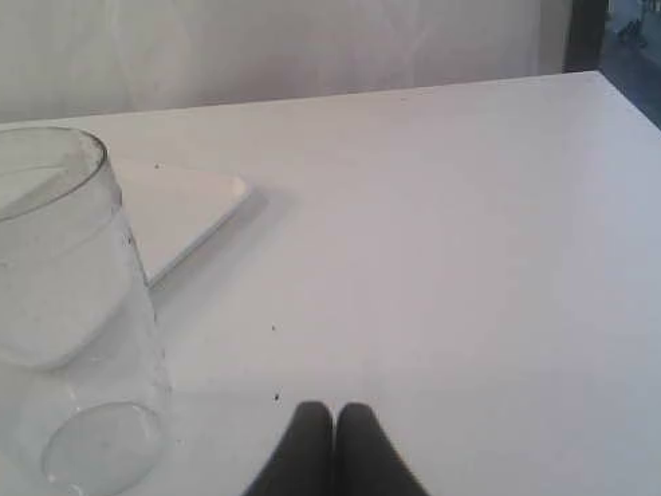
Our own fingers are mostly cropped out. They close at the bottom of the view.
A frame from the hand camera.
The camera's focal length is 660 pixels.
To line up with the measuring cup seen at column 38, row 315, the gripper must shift left.
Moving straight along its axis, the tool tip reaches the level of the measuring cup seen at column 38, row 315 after 11.8cm.
